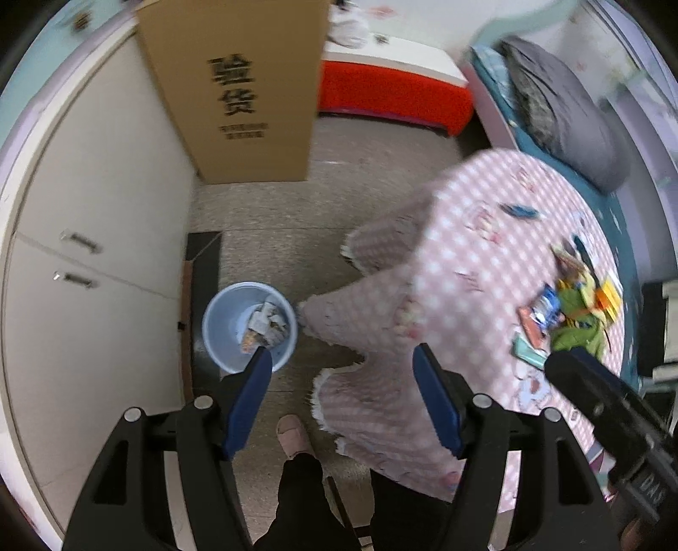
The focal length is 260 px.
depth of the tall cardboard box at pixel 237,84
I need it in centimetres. It's 49.0 cm away.
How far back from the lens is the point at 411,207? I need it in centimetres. I'd say 32.5 cm.
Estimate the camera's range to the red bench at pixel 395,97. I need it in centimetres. The red bench at pixel 395,97 sits about 92.2 cm away.
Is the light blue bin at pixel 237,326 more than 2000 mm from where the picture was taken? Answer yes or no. No.
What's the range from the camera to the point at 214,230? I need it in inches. About 36.0 in.
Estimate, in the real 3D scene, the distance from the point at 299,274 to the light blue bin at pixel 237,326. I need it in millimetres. It's about 289 mm.
